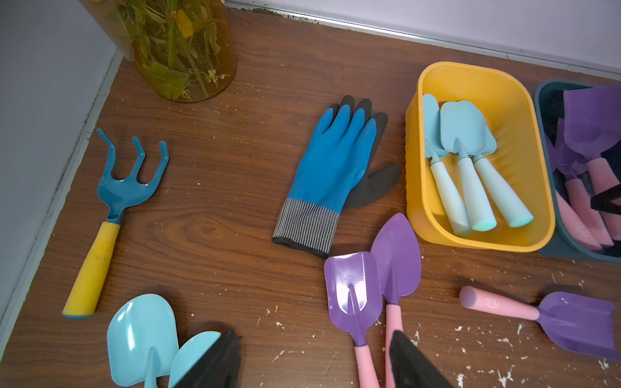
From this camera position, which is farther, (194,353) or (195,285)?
(195,285)

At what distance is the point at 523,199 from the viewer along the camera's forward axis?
29.3 cm

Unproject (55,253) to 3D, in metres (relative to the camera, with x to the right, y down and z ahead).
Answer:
(-0.323, 0.052, 0.274)

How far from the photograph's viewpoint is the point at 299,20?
1.348ft

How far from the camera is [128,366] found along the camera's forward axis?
0.240 meters

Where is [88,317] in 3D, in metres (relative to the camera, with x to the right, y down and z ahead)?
(-0.256, 0.116, 0.249)

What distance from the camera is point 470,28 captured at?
421 mm

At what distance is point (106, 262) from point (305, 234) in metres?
0.243

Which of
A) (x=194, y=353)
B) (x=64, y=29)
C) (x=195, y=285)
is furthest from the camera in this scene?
(x=64, y=29)

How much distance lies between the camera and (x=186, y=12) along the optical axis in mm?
247

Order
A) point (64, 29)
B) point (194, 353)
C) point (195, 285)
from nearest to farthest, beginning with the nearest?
point (194, 353), point (195, 285), point (64, 29)

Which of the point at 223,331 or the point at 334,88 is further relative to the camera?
the point at 334,88

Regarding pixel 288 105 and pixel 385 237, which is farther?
pixel 288 105

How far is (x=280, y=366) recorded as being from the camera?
0.847ft

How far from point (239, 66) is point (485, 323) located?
0.518 meters

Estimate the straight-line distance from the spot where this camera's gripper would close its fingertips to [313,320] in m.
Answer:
0.196

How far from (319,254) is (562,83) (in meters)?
0.428

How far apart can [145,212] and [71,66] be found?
231mm

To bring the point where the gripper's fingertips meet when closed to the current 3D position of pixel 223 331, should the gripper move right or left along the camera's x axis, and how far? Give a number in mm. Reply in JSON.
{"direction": "left", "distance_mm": 106}

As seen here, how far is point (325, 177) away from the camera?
308mm

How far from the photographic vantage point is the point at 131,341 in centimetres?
24.6

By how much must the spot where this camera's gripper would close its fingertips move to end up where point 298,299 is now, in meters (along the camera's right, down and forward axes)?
(-0.016, 0.059, 0.183)

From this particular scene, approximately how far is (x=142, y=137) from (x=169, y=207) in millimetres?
115

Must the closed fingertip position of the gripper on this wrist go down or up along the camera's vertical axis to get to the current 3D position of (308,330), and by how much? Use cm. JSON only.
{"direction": "down", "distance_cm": 9.1}

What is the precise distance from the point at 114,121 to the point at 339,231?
369 millimetres

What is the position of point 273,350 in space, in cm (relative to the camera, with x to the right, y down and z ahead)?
(-4.5, 16.0, 26.2)

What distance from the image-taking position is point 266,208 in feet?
1.007
